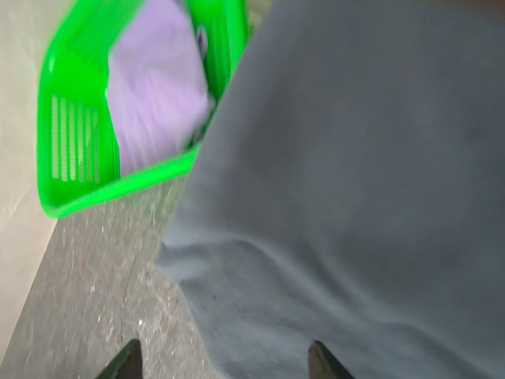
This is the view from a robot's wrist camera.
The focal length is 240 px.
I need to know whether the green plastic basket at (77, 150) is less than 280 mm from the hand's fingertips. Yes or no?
no
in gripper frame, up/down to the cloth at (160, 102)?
69 mm up
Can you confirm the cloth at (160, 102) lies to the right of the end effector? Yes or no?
no
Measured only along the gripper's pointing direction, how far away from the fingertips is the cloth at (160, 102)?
259 mm
